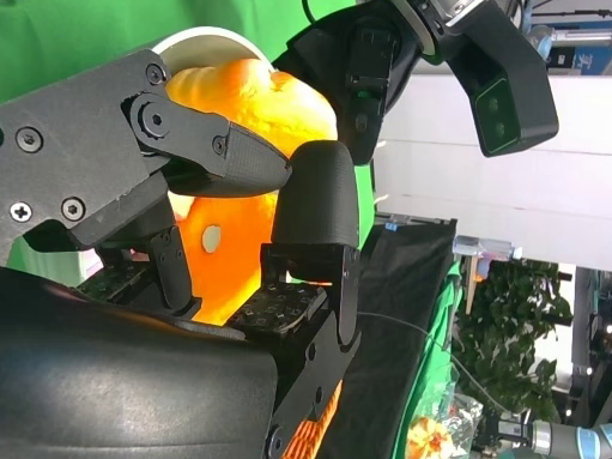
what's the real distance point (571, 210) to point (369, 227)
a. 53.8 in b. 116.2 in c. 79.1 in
c
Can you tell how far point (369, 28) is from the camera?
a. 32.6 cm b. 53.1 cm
a
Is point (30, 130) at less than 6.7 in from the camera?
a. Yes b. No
a
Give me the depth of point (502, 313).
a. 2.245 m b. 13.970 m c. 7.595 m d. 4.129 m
d
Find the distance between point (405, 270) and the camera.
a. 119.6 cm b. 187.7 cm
a
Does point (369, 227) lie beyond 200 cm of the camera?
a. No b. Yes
a
